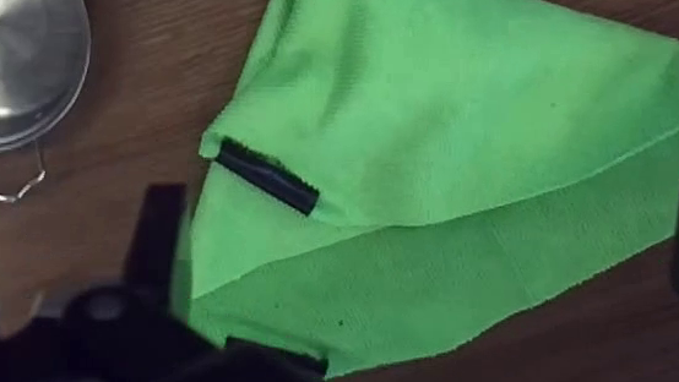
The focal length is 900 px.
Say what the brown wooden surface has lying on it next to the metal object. A green cloth is lying on the wooden surface next to the metal object.
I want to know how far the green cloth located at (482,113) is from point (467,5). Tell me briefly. Best guess: 1.8 inches.
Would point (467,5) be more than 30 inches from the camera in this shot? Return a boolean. false
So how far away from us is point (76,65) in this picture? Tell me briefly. Close to 14.6 inches.
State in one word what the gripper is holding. Nothing
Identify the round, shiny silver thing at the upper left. It is a metal container or lid with a wire clasp.
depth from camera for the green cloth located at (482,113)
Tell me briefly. 14.2 inches, roughly.
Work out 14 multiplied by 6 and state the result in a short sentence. 14 multiplied by 6 is 84.
